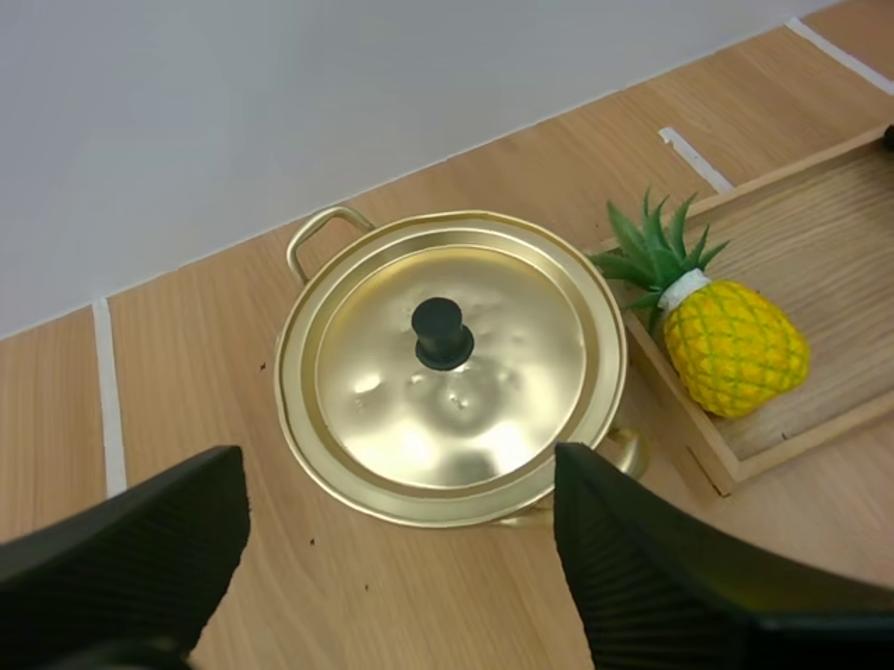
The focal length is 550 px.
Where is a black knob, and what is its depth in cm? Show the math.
Position in the image: (440, 331)
Endpoints: (438, 298), (448, 370)
Size in the image = √((448 − 438)² + (370 − 298)²) = 73 px
Physical size ≈ 3.4 cm
Depth = focal length × physical size ÷ size in the image = 550 × 3.4 ÷ 73 = 25.6 cm
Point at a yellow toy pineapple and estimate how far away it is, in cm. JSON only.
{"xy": [732, 346], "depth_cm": 25.5}
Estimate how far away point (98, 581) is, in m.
0.071
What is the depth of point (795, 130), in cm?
40.4
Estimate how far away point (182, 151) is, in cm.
34.6
